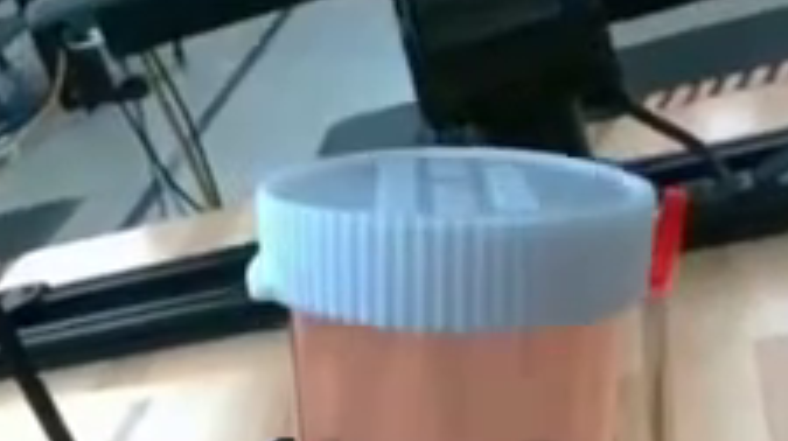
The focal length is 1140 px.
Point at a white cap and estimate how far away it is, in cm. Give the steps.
Location: (422, 236)
Edges: (260, 239), (653, 239)
Apparent size = 653 - 260 = 393 px
Physical size: about 2.8 cm
Depth = focal length * physical size / apparent size = 1140 * 2.8 / 393 = 8.1 cm
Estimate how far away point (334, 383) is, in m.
0.080
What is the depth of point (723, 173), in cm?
54.2
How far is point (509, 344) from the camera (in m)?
0.076
